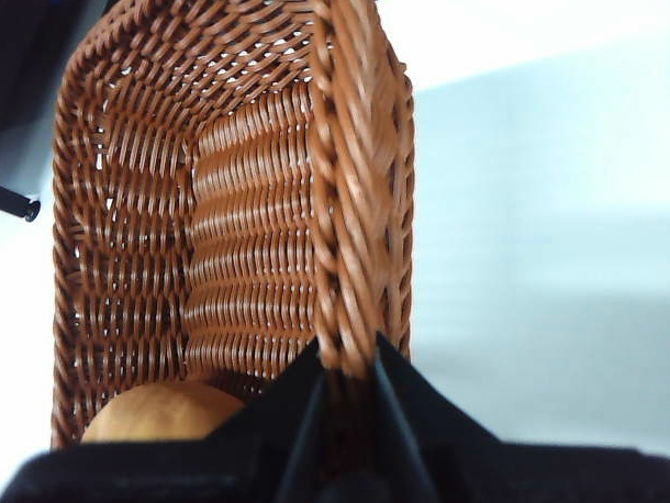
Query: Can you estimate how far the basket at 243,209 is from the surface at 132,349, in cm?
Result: 8.9 cm
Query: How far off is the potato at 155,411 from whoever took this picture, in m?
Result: 0.189 m
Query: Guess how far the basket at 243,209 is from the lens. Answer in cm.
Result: 23.2 cm
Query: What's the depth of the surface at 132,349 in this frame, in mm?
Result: 245 mm
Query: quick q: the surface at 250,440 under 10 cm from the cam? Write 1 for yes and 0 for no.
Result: 1
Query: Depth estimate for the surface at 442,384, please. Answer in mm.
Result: 279 mm
